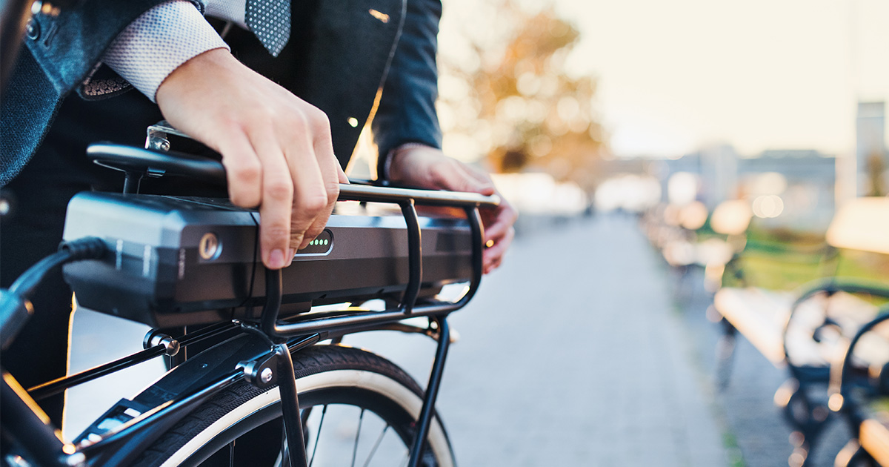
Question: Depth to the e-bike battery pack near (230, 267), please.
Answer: The depth is 64.7 cm.

